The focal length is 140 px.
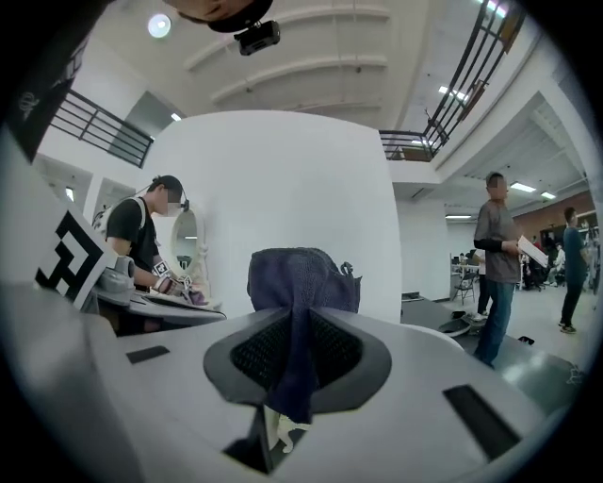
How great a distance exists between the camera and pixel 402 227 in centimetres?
321.8

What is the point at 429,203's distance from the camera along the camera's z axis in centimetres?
304.8

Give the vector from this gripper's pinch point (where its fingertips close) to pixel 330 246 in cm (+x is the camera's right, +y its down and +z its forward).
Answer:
(18.0, -0.4, 73.4)

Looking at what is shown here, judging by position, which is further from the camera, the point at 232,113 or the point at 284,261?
the point at 232,113

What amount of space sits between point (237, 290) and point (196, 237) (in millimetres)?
635

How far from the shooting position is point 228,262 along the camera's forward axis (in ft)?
3.24

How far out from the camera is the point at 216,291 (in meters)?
0.98

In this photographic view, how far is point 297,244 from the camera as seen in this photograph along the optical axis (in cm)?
88.8

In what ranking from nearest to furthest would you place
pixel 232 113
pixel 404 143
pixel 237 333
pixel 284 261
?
pixel 237 333 → pixel 284 261 → pixel 232 113 → pixel 404 143

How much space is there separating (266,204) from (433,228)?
4245 millimetres

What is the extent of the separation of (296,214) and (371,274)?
23.15 inches

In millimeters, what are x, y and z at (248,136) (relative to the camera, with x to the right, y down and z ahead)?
(-484, -930, 1088)

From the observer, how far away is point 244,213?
1.00 metres

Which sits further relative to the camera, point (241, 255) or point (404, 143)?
point (404, 143)

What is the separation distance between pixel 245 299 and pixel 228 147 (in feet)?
4.37

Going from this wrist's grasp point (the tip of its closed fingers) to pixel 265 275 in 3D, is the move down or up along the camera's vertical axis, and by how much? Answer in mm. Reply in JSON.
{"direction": "up", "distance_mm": 22}

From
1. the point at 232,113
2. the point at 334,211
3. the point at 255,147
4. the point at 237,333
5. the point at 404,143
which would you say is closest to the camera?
the point at 237,333

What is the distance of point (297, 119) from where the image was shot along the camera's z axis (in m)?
1.01

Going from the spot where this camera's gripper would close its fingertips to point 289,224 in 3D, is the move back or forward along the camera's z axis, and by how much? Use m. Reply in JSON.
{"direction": "forward", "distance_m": 0.804}

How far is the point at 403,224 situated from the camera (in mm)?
3225

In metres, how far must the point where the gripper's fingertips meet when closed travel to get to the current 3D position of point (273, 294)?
0.02

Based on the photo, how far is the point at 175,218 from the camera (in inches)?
45.39

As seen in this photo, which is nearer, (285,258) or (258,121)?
(285,258)

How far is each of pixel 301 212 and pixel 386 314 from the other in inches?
32.13

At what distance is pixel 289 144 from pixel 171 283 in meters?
1.51

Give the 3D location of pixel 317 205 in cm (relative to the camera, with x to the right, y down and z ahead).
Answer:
(9.9, -21.1, 88.2)

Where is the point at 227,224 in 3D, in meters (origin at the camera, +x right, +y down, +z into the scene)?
(-0.569, -0.104, 1.022)
